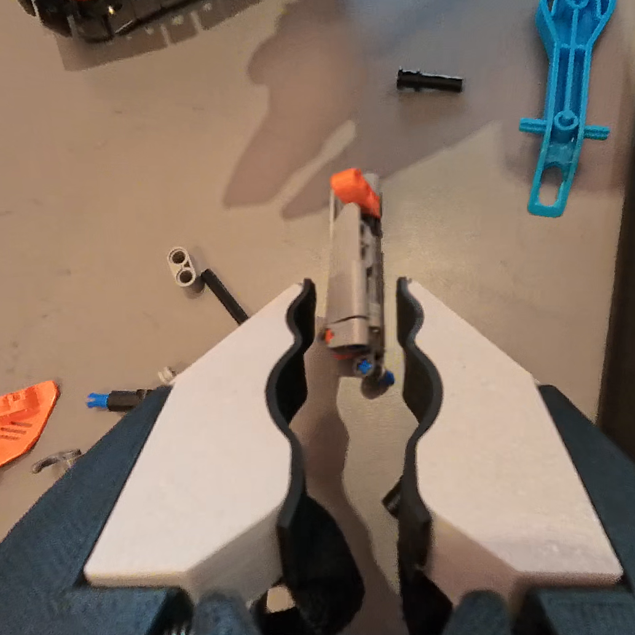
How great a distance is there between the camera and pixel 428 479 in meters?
0.073

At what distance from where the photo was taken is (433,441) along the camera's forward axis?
0.079 meters

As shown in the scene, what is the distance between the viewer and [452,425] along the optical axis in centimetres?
8.2

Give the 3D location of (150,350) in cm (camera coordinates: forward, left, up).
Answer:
(17.9, 5.7, -1.2)

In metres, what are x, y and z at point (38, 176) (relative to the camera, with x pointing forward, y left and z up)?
(0.209, 0.109, 0.055)

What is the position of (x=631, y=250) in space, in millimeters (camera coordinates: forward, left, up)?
(146, -98, 20)

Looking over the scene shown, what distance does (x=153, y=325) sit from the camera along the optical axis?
0.594ft

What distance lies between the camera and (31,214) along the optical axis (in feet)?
0.671

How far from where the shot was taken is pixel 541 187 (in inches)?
6.61

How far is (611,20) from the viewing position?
18.0 centimetres

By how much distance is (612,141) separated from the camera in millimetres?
168

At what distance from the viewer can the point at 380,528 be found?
0.147m
